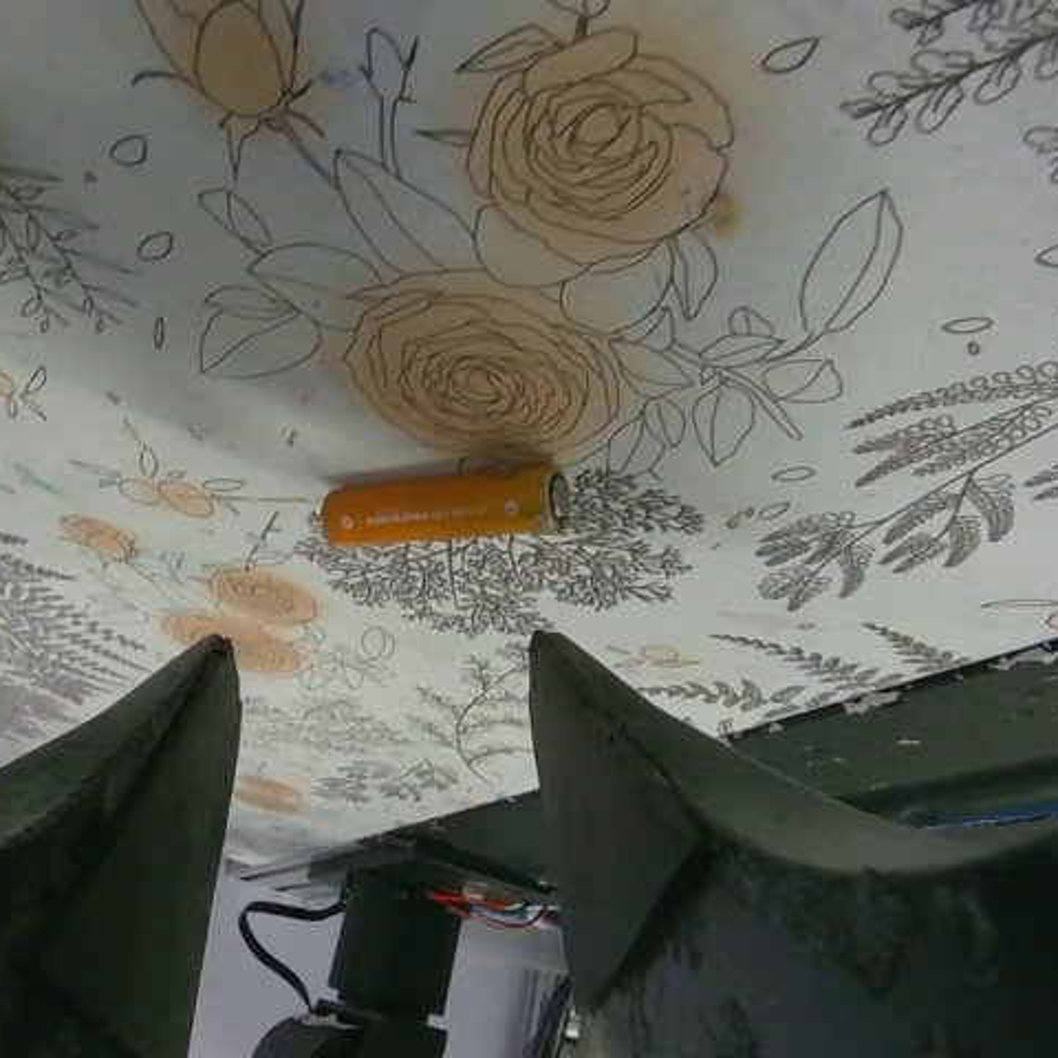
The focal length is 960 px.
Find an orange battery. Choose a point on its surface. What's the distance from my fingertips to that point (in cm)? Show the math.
Where the fingertips would meet: at (385, 657), depth ≈ 14.9 cm
Orange battery: at (446, 505), depth ≈ 15.3 cm
Forward = object depth - fingertip depth = 15.3 - 14.9 = 0.4 cm
Right of the fingertips ≈ 1.0 cm
Down from the fingertips ≈ -2.4 cm
Distance = √(forward² + right² + down²) = √(0.4² + 1.0² + (-2.4)²) = 2.6 cm
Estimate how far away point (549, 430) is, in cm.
14.1
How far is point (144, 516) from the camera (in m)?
0.202
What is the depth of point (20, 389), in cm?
16.7
